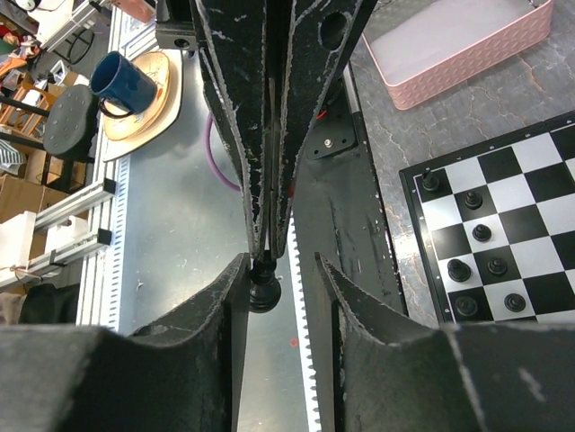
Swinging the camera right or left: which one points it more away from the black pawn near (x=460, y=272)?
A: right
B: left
B

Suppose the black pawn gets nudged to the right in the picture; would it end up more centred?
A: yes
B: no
B

